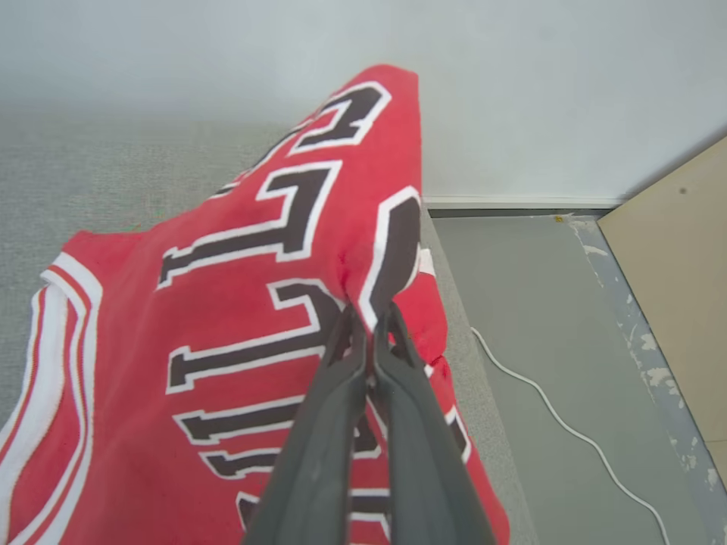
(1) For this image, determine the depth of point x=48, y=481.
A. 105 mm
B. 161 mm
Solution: B.
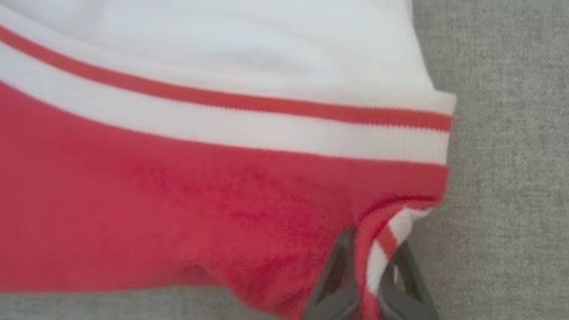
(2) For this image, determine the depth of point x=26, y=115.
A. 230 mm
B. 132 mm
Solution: B.
